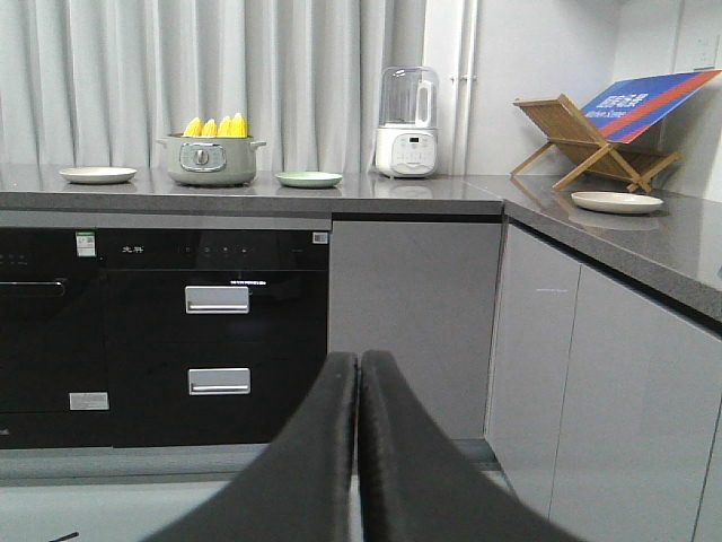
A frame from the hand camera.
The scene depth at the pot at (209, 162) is 1.49 m.
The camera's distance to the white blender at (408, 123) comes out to 1.94 m.
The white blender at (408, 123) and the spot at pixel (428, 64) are 0.25 m apart.
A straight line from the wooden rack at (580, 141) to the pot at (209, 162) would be 1.13 m long.
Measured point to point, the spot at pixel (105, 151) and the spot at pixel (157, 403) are 0.95 m apart.
